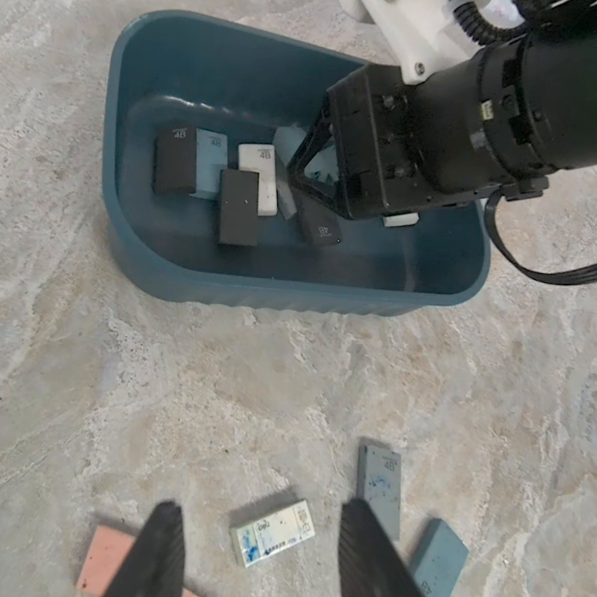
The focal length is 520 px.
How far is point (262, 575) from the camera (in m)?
0.266
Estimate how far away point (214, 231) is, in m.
0.331
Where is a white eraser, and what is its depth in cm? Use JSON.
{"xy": [278, 531], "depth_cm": 26.6}
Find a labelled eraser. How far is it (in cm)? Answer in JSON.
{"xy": [175, 154], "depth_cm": 32.6}
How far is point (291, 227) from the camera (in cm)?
35.7
